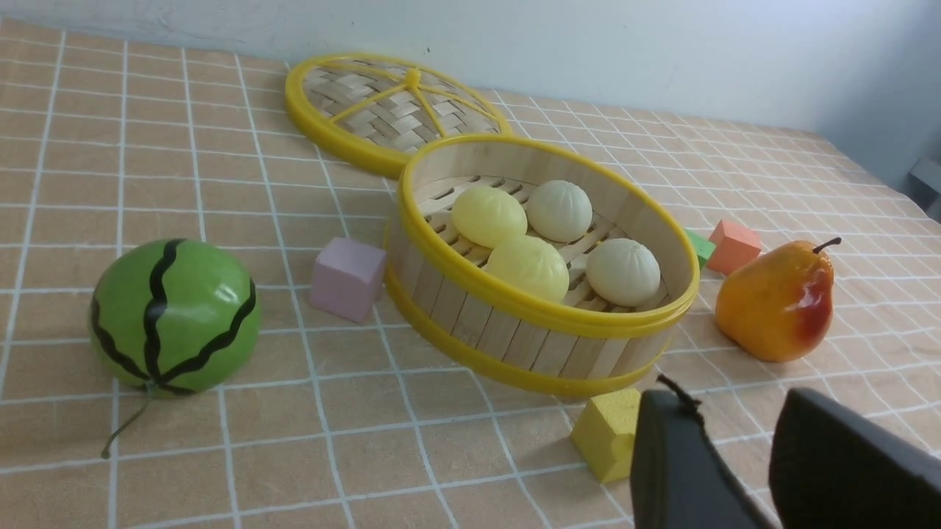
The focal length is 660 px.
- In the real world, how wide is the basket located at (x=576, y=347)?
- 19.6 cm
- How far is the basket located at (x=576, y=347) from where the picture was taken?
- 39.2 cm
